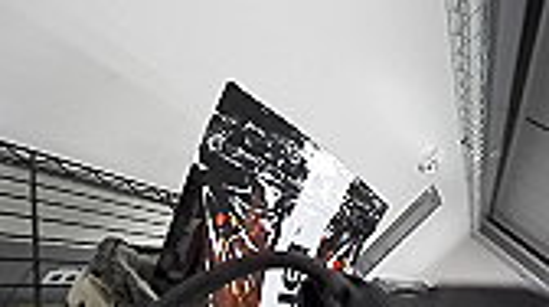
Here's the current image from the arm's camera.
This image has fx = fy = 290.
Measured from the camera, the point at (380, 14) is 732 mm away.
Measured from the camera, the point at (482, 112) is 1249 mm away.
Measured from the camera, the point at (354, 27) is 706 mm away.
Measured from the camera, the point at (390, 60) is 846 mm away.
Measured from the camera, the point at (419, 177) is 1490 mm away.
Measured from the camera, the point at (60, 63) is 427 mm away.
